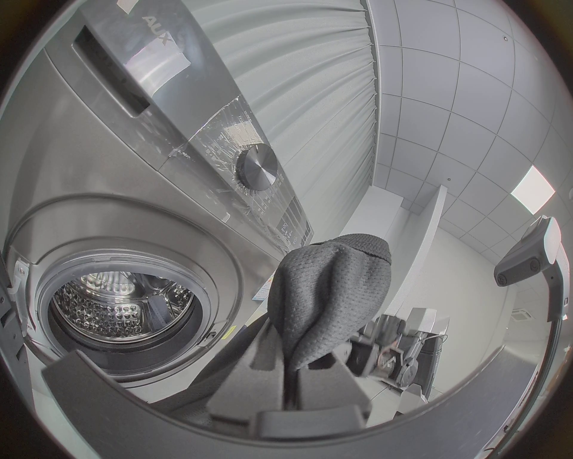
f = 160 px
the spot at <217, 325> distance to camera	0.30 m
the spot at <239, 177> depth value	0.17 m
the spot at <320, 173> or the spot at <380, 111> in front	The spot at <320, 173>
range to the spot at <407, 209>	2.58 m
